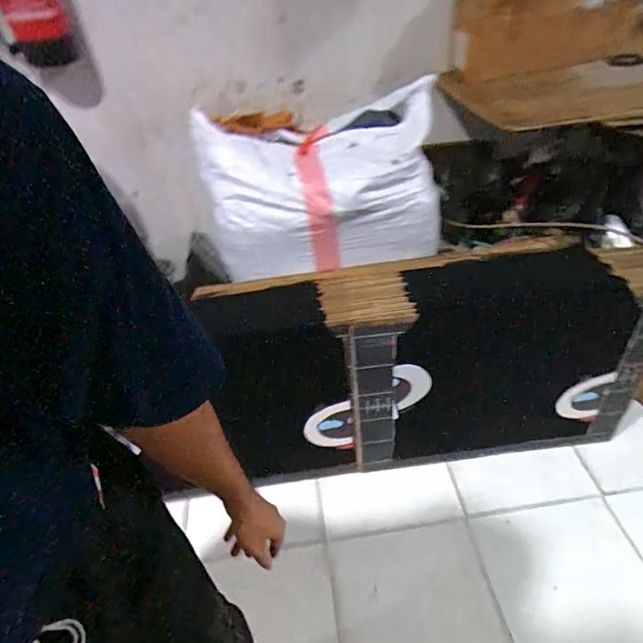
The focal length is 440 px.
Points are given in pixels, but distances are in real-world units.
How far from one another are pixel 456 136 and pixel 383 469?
123.2cm

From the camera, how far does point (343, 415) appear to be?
1.208 metres

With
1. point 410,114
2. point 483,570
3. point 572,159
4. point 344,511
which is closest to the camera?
point 410,114

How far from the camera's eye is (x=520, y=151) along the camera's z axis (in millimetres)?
1513

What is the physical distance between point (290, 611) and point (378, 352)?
71.5 centimetres

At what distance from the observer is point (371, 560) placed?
1.207m

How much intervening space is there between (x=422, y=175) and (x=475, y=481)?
89.8 centimetres

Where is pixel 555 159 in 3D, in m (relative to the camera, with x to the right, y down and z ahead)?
(0.785, -0.543, 1.483)

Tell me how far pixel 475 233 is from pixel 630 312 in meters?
0.595

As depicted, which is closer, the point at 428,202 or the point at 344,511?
the point at 428,202

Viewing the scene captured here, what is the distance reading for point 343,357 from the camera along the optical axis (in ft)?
3.595

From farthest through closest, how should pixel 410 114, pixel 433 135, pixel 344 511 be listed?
pixel 433 135, pixel 344 511, pixel 410 114

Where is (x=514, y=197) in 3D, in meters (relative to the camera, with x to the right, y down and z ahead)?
(0.756, -0.486, 1.730)

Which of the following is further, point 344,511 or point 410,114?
point 344,511

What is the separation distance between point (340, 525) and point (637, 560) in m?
0.779

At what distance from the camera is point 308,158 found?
104.8 centimetres

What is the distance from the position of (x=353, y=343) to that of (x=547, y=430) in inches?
28.72

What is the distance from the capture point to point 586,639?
101.9cm

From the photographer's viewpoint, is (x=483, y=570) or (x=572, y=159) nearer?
(x=483, y=570)

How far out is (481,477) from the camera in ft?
4.363

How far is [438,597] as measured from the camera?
113.0 centimetres

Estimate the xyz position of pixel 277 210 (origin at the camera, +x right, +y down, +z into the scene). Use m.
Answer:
(-0.104, -0.262, 1.041)

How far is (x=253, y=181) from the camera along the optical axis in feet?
3.440
